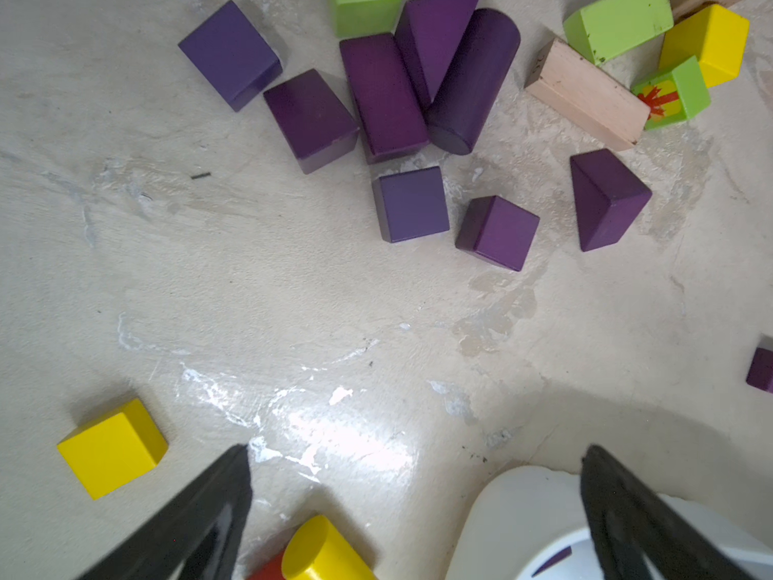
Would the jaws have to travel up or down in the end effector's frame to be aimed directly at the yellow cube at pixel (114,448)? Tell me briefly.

It's down in the gripper's frame.

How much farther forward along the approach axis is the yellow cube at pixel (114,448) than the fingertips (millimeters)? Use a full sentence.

The axial distance from the jaws to the yellow cube at pixel (114,448) is 43 mm.

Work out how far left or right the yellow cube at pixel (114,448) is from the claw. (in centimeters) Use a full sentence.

For the fingers to line up with the yellow cube at pixel (114,448), the hand should shift 13.9 cm left.

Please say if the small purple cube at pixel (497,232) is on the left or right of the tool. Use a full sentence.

With respect to the fingers, the small purple cube at pixel (497,232) is located on the right.

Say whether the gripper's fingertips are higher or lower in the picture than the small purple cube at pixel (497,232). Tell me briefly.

The gripper's fingertips are lower in the picture.

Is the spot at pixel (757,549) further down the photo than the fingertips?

Yes.

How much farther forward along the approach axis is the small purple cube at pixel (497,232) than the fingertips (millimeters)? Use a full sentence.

Measured along the approach axis, the fingertips are short of the small purple cube at pixel (497,232) by 103 mm.

